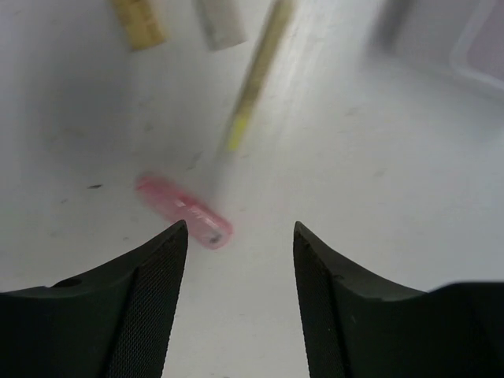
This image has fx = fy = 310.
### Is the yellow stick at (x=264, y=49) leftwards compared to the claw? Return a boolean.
false

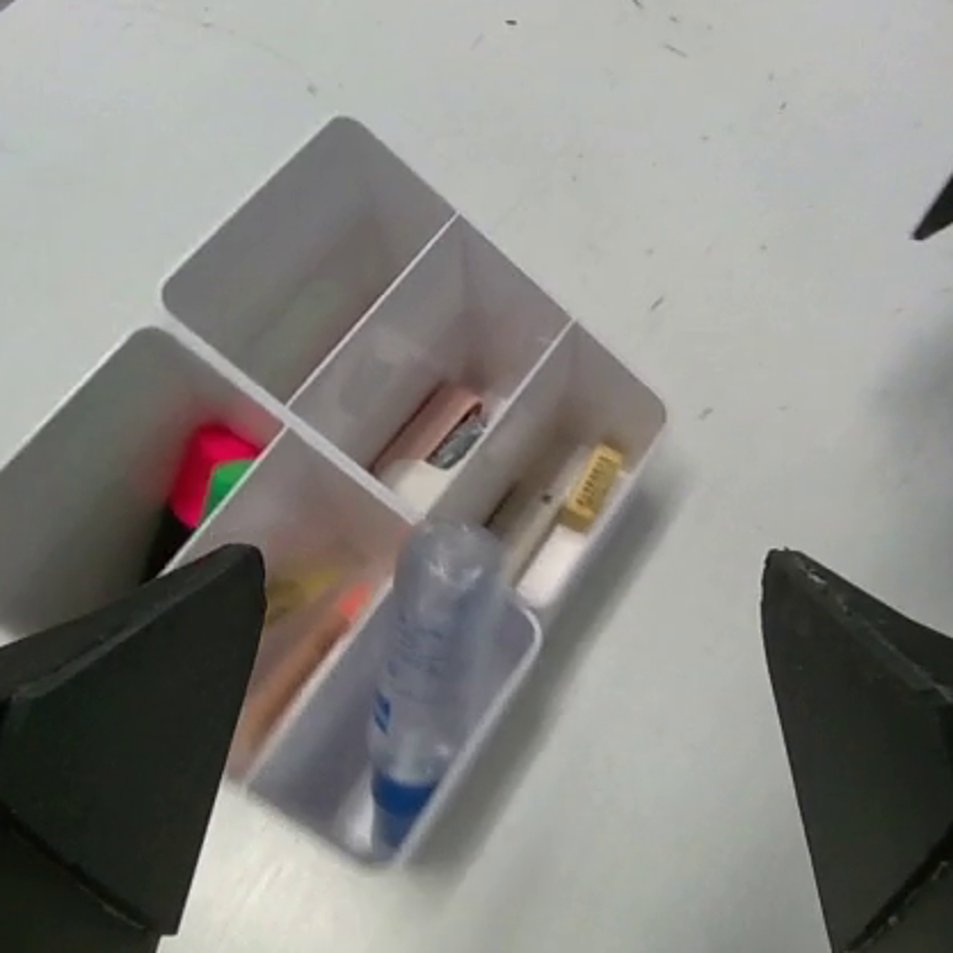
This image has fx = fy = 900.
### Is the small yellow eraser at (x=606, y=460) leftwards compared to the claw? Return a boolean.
false

